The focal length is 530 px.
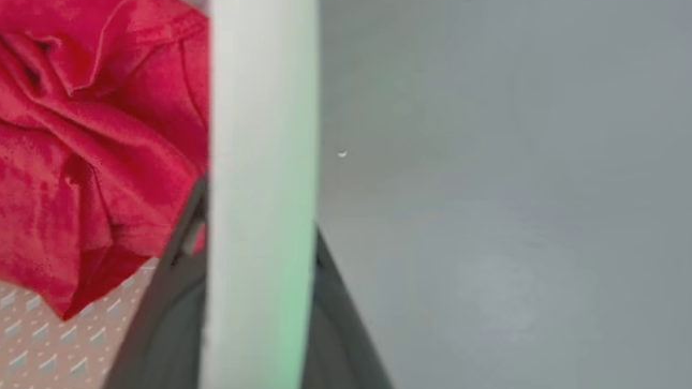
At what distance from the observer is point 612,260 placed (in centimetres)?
26.8

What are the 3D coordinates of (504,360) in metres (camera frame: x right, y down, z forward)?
(0.075, 0.080, 0.282)

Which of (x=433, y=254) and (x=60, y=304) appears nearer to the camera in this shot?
(x=60, y=304)

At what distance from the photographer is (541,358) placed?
28.3cm

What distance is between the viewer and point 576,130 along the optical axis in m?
0.25

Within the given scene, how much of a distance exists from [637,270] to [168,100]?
22.2cm

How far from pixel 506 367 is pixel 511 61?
148 mm

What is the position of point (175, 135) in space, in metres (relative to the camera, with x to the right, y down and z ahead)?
(-0.065, -0.023, 0.195)

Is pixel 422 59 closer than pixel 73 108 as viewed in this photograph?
No

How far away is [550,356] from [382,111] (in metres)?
0.15

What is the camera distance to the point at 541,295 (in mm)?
271

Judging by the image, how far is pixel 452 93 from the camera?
0.779 feet

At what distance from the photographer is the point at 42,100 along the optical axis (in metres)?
0.17

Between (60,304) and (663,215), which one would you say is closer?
(60,304)

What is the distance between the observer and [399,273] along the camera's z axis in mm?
265

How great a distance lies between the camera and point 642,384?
0.29 meters

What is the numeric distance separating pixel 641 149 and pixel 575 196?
3.2 cm

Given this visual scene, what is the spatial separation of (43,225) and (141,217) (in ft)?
0.12

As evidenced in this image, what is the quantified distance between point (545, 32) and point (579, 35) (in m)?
0.01

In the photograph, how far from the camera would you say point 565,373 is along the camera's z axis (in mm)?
286

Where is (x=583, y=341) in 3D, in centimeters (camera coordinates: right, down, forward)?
(10.9, 6.9, 28.1)
